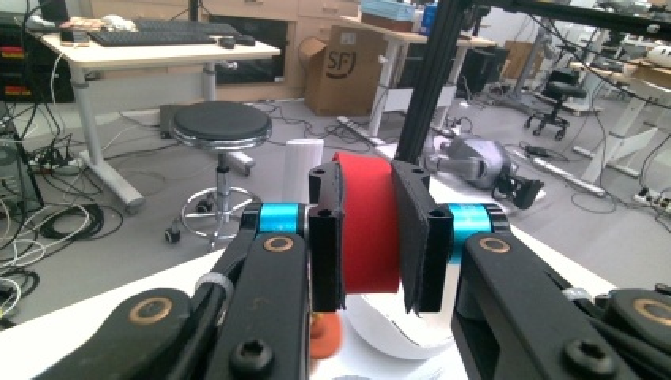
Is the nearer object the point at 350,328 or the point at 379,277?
the point at 379,277

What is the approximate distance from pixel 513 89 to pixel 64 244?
424.5 centimetres

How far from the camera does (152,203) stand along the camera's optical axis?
1.473m

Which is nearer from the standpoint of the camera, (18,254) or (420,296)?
(420,296)

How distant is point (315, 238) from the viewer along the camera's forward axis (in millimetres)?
83

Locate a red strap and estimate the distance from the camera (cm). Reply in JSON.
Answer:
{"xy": [367, 227], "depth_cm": 10.0}

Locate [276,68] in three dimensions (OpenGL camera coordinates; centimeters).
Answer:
(-45.6, 92.8, -262.6)

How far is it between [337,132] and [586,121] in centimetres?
274.7

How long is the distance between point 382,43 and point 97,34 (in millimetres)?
1799

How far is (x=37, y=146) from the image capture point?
157.7 cm

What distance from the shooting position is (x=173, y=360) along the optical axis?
5.3 centimetres

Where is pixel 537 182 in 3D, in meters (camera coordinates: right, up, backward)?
(1.042, 0.037, -1.768)

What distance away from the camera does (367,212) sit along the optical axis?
0.336 feet

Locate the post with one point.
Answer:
(303, 168)

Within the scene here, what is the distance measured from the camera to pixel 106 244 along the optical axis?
1.245 metres

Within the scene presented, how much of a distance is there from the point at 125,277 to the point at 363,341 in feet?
3.532

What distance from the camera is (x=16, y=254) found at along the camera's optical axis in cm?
114.4

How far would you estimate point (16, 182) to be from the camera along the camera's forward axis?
1250 millimetres

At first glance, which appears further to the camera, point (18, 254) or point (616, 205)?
point (616, 205)
